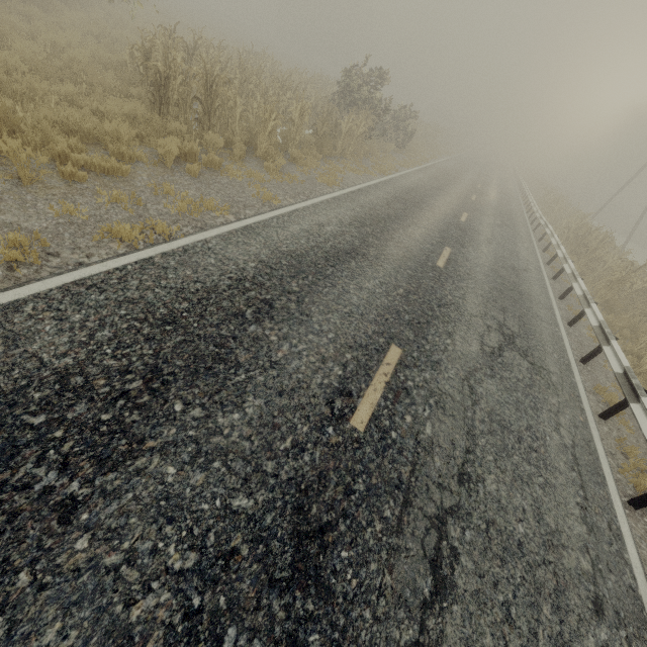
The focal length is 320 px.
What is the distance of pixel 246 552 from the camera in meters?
2.36

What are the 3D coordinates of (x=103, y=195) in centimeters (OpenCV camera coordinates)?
(-367, -213, 539)

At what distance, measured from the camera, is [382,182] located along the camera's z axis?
12.9m

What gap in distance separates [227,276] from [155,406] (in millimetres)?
2321

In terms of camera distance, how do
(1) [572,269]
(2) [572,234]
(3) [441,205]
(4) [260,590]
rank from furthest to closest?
(2) [572,234] → (3) [441,205] → (1) [572,269] → (4) [260,590]

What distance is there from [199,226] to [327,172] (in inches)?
273

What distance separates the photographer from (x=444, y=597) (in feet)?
8.70

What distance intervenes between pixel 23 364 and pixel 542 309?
1067 cm

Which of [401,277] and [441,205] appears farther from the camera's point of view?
[441,205]

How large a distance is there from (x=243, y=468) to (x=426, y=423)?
2310mm

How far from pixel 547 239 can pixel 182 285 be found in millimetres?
20445

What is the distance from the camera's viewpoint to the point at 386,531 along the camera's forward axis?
113 inches

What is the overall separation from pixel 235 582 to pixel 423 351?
3.86 m

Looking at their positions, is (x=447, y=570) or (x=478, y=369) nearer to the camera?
(x=447, y=570)

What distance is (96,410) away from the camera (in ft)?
8.87

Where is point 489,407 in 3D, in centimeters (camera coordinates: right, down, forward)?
(244, 124, 474)

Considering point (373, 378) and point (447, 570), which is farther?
point (373, 378)

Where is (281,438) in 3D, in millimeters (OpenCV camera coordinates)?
(-405, 1107, 3121)

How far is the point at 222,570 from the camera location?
2.23 m

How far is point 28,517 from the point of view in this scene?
208cm

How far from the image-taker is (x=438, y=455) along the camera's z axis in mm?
3711

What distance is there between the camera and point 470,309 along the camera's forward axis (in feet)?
22.8

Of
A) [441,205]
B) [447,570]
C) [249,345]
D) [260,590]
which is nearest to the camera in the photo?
[260,590]
